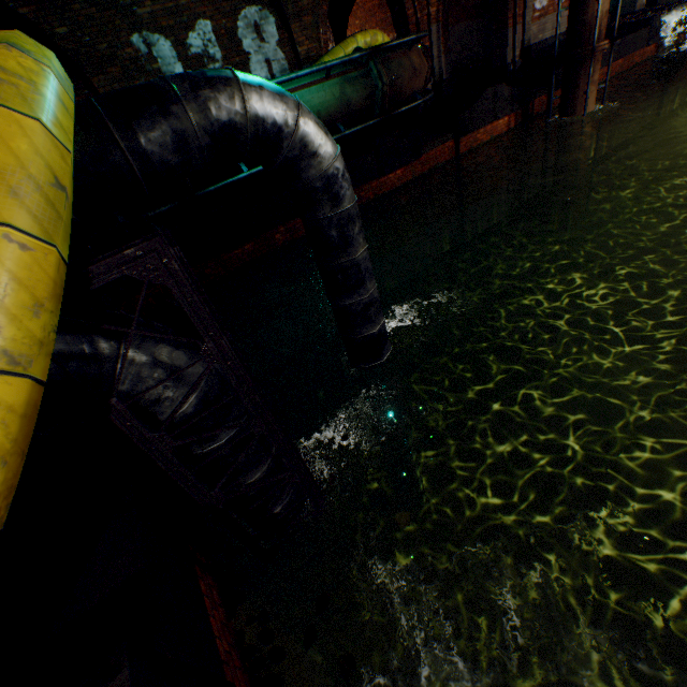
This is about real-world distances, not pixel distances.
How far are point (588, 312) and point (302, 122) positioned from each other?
1044 centimetres

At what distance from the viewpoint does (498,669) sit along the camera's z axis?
4770mm

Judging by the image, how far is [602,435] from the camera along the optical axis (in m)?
7.02

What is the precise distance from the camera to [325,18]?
9.52 metres

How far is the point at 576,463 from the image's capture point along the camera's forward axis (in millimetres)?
6742

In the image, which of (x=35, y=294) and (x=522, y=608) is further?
(x=522, y=608)

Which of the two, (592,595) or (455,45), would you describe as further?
(455,45)

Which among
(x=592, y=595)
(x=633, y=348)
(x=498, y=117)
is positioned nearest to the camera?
(x=592, y=595)

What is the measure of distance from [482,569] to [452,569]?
0.50m

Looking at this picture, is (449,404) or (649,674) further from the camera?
(449,404)

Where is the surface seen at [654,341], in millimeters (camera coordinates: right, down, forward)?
(7782, -40, 8602)

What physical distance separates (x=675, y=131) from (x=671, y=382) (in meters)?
17.9

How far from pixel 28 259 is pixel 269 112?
214cm

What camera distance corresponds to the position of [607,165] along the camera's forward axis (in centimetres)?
1584

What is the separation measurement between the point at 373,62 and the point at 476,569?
9.32 m

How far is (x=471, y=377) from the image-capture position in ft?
30.5

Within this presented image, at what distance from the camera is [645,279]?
1022cm

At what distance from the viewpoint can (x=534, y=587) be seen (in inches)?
211

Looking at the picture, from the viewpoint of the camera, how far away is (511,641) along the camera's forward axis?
4977 millimetres

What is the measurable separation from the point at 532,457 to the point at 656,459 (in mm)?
1995

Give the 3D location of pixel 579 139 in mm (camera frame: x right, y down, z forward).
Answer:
(7797, -6767, 11367)

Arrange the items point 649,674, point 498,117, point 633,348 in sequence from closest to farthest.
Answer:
1. point 649,674
2. point 633,348
3. point 498,117

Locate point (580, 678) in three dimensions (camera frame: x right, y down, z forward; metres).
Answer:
(3.12, 4.43, 4.53)
